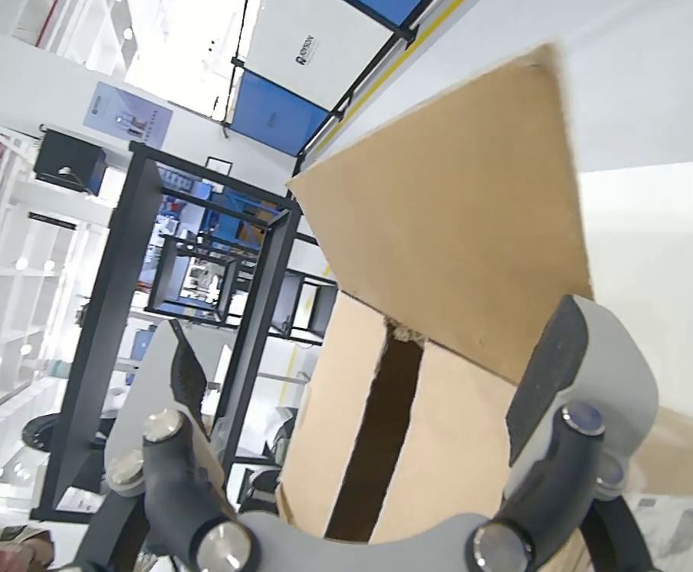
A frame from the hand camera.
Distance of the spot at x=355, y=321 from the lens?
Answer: ~34.1 centimetres
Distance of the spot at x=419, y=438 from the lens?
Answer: ~21.9 centimetres
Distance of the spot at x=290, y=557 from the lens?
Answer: ~5.8 centimetres
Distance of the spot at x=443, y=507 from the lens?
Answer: ~18.5 centimetres
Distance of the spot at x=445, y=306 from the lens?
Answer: ~18.0 centimetres
